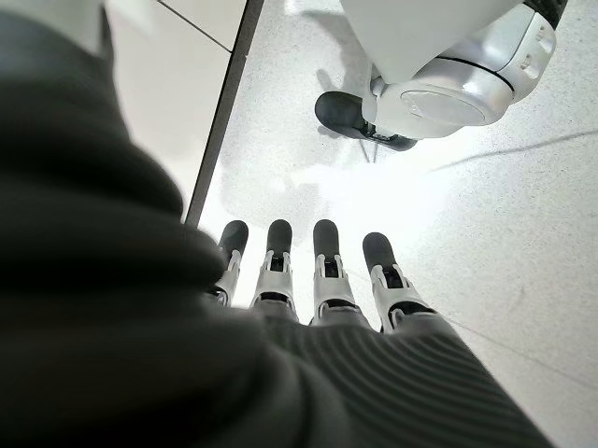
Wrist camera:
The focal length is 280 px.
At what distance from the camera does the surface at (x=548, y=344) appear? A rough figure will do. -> 48 centimetres
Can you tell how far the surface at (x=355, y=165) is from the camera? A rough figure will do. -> 46 centimetres
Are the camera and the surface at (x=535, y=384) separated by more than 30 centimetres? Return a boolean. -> True
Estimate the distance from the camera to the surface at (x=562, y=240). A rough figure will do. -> 44 centimetres
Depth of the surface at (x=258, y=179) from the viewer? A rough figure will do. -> 50 centimetres
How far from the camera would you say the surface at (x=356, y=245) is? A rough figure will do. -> 49 centimetres
